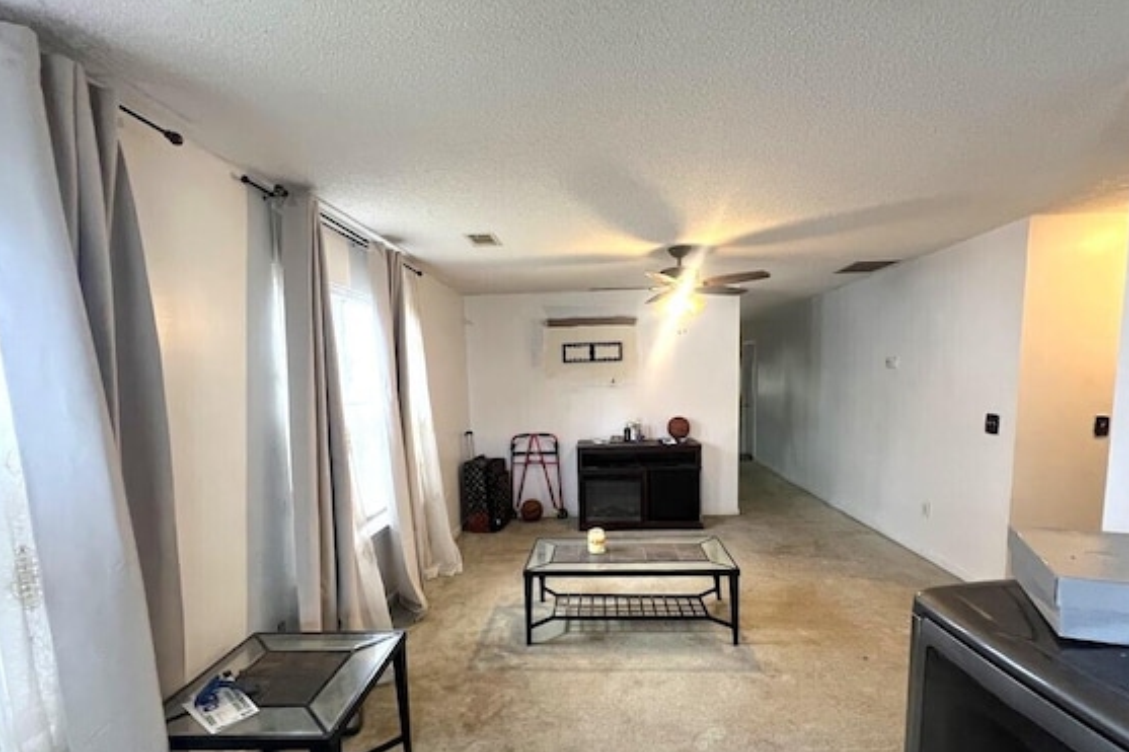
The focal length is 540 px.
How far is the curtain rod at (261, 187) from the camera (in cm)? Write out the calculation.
Opposite edges: (239, 181), (288, 195)
Physical size ≈ 21.6 cm
Size in pixels = √((288 − 239)² + (195 − 181)²) = 51 px
Depth = focal length × physical size / size in pixels = 540 × 21.6 / 51 = 228.7 cm
